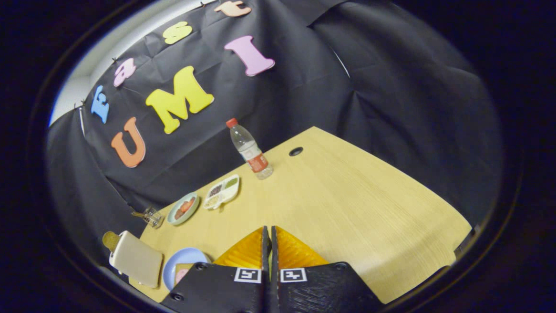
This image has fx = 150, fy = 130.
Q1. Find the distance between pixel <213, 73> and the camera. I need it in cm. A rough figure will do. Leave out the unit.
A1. 65

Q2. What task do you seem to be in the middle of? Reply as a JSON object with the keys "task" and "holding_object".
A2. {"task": "unclear, perhaps handling or arranging the tableware and food", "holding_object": false}

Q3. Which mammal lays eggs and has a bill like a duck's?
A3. The platypus

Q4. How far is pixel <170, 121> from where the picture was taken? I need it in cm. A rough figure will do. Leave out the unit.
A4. 68

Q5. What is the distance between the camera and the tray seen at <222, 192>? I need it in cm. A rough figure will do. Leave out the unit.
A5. 52

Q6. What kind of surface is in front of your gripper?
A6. A light wooden tabletop

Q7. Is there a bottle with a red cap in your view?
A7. Yes, a clear bottle with a red cap is standing on the table.

